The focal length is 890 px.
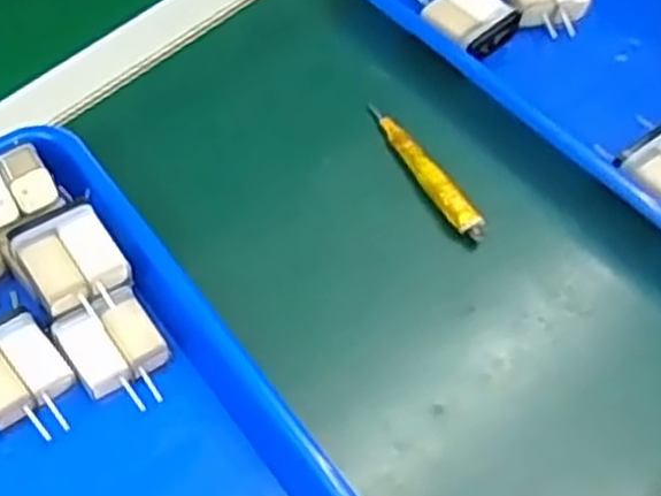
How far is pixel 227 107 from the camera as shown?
583 mm

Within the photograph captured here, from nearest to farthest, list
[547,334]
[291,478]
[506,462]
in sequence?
[291,478], [506,462], [547,334]

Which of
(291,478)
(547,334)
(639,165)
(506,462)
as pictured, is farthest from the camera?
(639,165)

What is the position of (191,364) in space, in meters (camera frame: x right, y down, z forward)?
(-0.071, 0.059, 0.449)

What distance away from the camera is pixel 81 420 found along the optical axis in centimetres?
42.5

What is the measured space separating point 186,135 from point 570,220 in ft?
0.773

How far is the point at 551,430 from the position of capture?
1.581ft

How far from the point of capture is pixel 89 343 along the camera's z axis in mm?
440

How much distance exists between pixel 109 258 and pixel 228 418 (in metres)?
0.102

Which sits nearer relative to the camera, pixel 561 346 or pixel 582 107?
pixel 561 346

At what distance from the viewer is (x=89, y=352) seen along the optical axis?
43.8 centimetres

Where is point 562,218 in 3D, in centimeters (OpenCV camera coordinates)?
(13.1, -1.6, 55.9)

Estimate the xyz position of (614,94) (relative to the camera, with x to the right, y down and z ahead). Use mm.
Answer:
(173, -94, 618)

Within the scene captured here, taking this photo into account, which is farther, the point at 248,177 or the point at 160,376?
the point at 248,177

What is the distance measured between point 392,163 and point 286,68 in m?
0.098

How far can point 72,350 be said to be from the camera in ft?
1.431

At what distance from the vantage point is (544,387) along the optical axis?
1.631 feet

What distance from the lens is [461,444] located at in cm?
47.3

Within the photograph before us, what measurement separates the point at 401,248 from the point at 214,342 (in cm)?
14.5

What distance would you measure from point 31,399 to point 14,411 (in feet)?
0.034

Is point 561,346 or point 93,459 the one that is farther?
point 561,346

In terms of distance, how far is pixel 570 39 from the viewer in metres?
0.647

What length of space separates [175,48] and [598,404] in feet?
1.107
